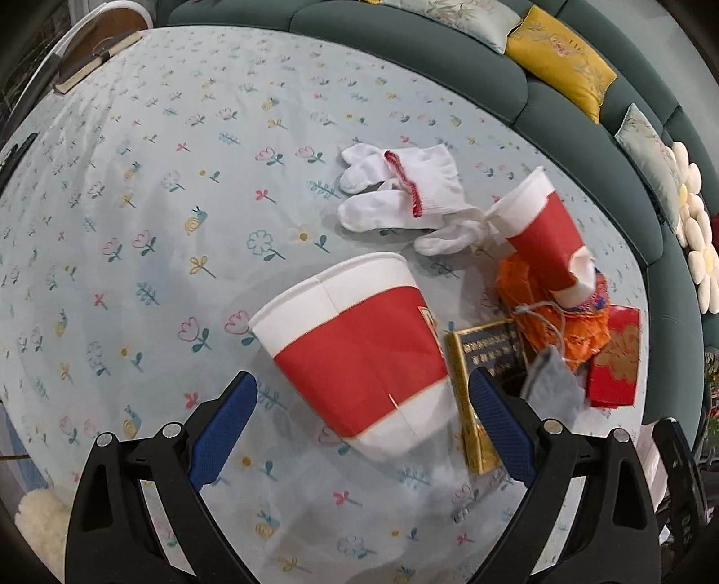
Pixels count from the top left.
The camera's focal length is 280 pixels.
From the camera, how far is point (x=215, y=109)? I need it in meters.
0.188 metres.
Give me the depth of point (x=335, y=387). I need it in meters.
0.109 metres.
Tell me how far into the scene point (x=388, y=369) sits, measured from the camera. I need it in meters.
0.111 metres.
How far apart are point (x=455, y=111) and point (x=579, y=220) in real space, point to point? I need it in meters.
0.197 metres.
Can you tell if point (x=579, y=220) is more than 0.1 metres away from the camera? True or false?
True.
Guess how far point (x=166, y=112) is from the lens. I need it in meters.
0.178 metres.
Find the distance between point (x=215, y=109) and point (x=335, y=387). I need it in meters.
0.254 metres.
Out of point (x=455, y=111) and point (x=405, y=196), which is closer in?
Point (x=405, y=196).
